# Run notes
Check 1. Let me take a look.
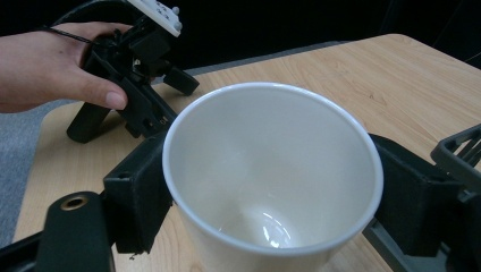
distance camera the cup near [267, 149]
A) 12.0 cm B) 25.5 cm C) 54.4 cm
A
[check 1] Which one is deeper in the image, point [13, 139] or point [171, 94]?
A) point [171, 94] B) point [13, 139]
B
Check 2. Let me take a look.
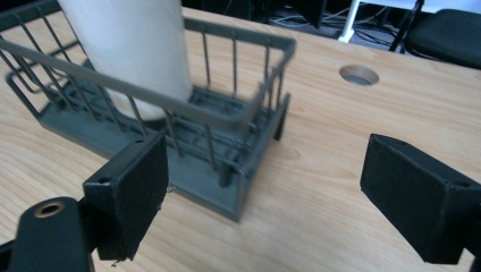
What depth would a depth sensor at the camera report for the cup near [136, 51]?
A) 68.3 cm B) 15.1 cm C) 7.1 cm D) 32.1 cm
B
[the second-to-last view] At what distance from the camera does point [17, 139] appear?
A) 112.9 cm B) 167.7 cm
A
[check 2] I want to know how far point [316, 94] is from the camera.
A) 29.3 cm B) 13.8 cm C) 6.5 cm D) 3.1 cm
A
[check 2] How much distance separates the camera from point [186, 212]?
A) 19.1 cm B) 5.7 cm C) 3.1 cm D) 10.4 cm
A
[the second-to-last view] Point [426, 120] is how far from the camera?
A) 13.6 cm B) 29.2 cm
B
